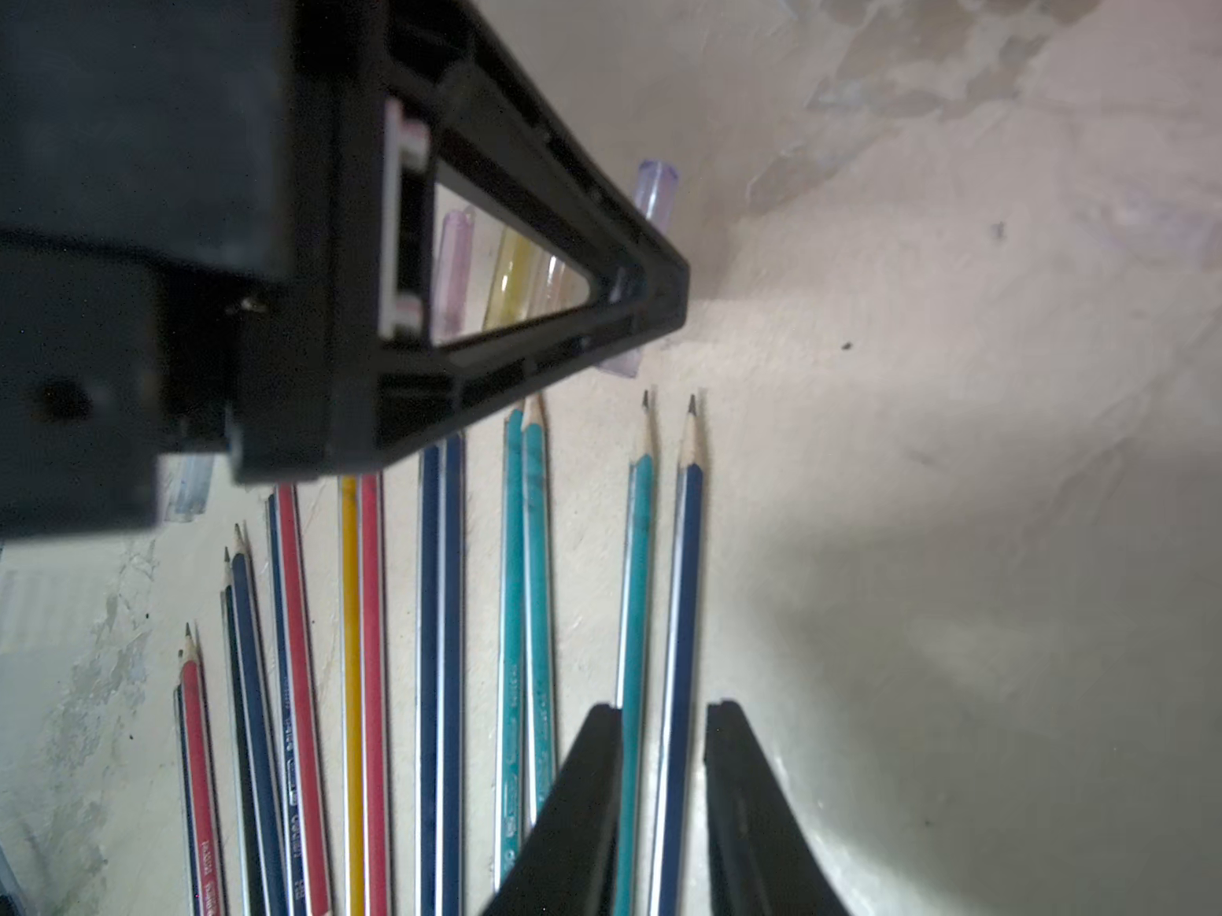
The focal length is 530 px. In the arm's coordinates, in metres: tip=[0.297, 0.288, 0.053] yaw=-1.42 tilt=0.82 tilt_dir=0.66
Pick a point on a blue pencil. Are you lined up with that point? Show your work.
Blue pencil: pixel (691, 461)
Where the gripper would land if lowered straight down: (743, 697)
Offset right in the picture ≈ -0.013 m
Offset up in the picture ≈ 0.056 m
Picture right, in the arm's axes = (cos(yaw), sin(yaw)) = (cos(-1.42), sin(-1.42)) = (0.150, -0.989)
Picture up, in the arm's axes = (-sin(yaw), cos(yaw)) = (0.989, 0.150)
Move = offset right · picture right + offset up · picture up = -0.013 · (0.150, -0.989) + 0.056 · (0.989, 0.150) = (0.053, 0.021) m
Target = tip + move = (0.297, 0.288) + (0.053, 0.021) = (0.350, 0.309) m
Distance to move = √(0.053² + 0.021²) = 0.057 m
Lined up (within 0.02 m)? 0.057 ≥ 0.02, so no
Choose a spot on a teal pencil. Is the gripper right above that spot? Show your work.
Teal pencil: pixel (644, 468)
Where the gripper would land if lowered straight down: (743, 697)
Offset right in the picture ≈ -0.026 m
Offset up in the picture ≈ 0.055 m
Picture right, in the arm's axes = (cos(yaw), sin(yaw)) = (cos(-1.42), sin(-1.42)) = (0.150, -0.989)
Picture up, in the arm's axes = (-sin(yaw), cos(yaw)) = (0.989, 0.150)
Move = offset right · picture right + offset up · picture up = -0.026 · (0.150, -0.989) + 0.055 · (0.989, 0.150) = (0.050, 0.034) m
Target = tip + move = (0.297, 0.288) + (0.050, 0.034) = (0.347, 0.322) m
Distance to move = √(0.050² + 0.034²) = 0.060 m
Lined up (within 0.02 m)? 0.060 ≥ 0.02, so no
